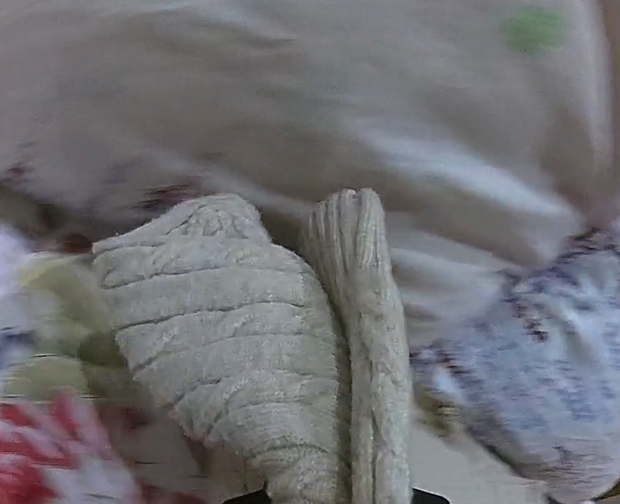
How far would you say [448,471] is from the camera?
31.1 cm

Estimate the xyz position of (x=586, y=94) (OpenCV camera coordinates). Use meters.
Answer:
(0.111, -0.072, 0.159)

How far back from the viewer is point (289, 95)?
0.440 feet

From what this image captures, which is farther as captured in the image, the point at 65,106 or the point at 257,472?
the point at 65,106

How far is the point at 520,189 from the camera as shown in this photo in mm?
198

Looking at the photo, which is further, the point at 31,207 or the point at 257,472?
the point at 31,207

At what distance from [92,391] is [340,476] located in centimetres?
12.2

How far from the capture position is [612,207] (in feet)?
0.800

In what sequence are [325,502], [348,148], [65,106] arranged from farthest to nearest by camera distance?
[348,148] → [65,106] → [325,502]

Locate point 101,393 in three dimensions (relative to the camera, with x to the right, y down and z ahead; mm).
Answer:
(-84, 52, 163)

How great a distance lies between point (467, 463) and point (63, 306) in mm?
326

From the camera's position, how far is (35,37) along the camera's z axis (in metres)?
0.105

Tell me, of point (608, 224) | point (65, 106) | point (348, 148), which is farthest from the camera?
point (608, 224)

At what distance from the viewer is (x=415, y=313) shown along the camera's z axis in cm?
24.8

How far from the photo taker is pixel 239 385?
9.1cm

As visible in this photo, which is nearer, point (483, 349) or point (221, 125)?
point (221, 125)

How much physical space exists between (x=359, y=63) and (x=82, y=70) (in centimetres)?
8.1

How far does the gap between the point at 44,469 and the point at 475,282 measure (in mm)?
235

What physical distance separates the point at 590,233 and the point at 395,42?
236 mm

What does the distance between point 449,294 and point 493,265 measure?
0.107 feet

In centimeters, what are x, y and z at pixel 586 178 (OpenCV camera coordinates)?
(14.2, -4.5, 20.9)

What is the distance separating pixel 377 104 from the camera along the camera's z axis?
0.142 m

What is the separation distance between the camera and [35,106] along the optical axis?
121 mm
